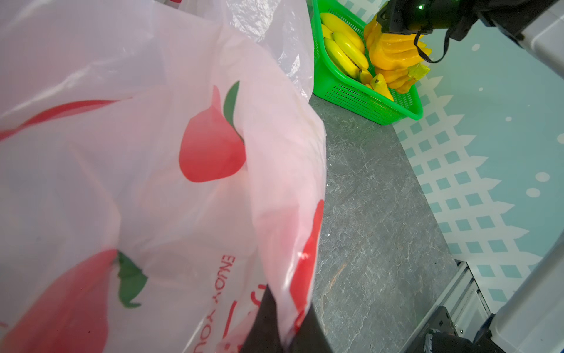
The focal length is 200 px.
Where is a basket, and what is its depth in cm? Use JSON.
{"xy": [335, 87], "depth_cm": 44.4}
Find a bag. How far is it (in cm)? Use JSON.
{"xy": [273, 22], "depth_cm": 14.6}
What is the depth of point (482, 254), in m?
0.550
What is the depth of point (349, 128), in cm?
52.3
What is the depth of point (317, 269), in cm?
32.8
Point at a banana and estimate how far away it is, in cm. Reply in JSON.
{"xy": [341, 39], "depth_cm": 48.8}
